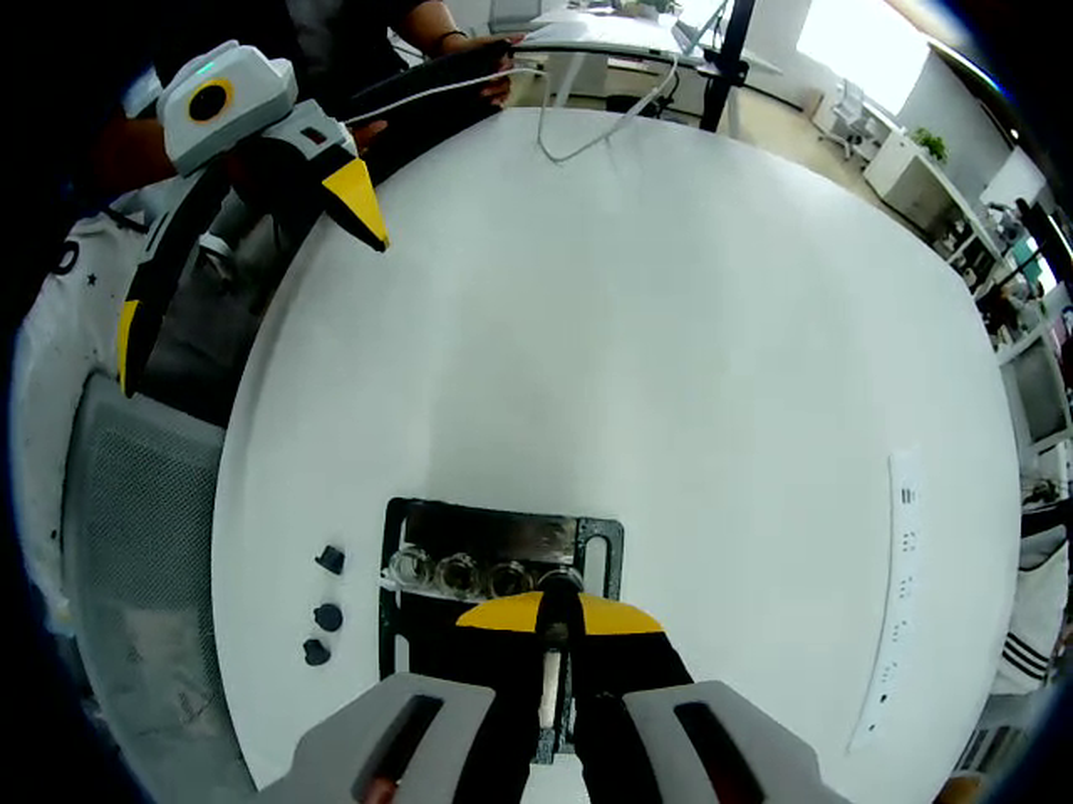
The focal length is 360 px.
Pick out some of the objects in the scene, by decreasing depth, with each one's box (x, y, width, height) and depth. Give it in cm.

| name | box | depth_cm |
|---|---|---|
| white desk | [213, 109, 806, 695] | 23.0 |
| small black cap | [315, 546, 30, 29] | 17.5 |
| small black cap | [314, 603, 30, 28] | 16.5 |
| small black cap | [303, 638, 27, 29] | 15.5 |

